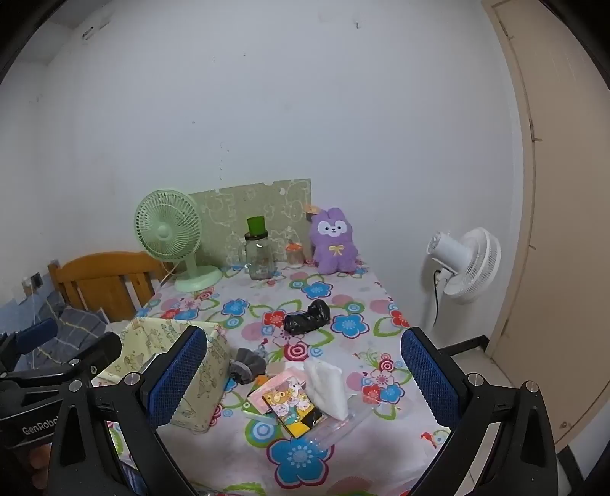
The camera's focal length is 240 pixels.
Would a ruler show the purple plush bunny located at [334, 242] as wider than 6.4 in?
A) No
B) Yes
A
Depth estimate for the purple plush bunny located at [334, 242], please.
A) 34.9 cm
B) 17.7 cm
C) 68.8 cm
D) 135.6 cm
C
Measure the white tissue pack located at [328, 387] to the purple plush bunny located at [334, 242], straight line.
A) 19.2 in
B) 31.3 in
A
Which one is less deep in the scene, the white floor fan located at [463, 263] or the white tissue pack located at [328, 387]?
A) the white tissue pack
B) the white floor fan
A
